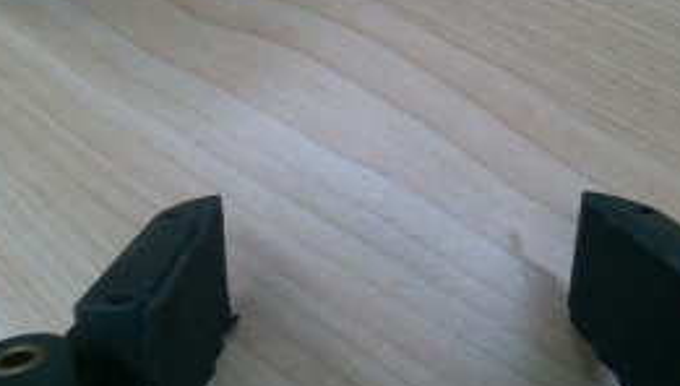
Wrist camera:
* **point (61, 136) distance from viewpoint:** 5.0 in.
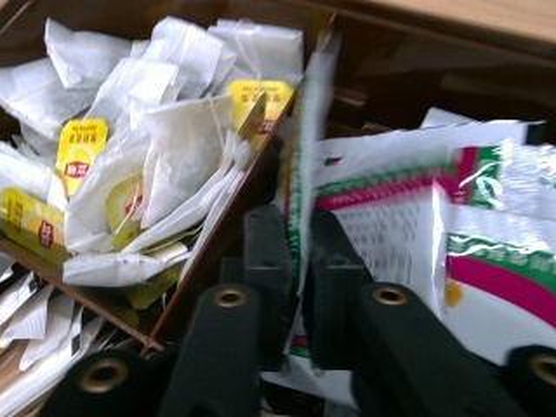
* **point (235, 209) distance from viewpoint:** 4.6 in.
